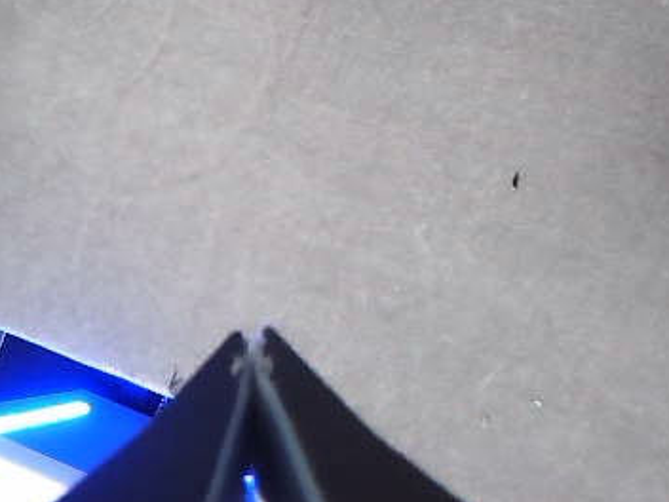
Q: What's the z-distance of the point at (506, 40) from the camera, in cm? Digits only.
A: 34.5
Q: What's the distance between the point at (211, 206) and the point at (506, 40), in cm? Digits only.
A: 13.8
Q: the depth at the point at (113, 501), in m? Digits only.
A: 0.082
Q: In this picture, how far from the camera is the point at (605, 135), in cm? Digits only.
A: 34.1
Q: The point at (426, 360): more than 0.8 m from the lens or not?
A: no
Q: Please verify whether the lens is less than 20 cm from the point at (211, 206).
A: no
